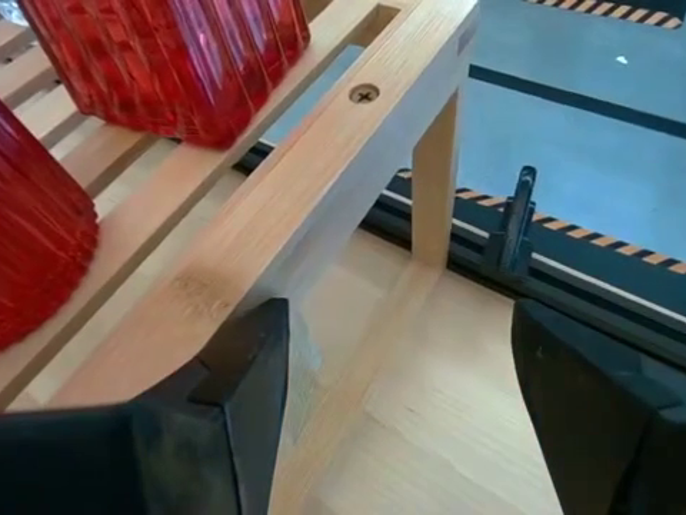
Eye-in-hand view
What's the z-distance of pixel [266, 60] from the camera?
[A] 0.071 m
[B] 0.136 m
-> B
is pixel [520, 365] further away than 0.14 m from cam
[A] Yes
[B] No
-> B
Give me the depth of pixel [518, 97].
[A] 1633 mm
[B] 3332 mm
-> A
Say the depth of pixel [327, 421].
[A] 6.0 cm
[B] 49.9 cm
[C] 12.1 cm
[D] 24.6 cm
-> D
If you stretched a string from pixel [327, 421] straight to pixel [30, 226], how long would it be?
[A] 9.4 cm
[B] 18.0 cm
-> B
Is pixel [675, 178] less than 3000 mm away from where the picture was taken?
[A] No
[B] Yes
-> B
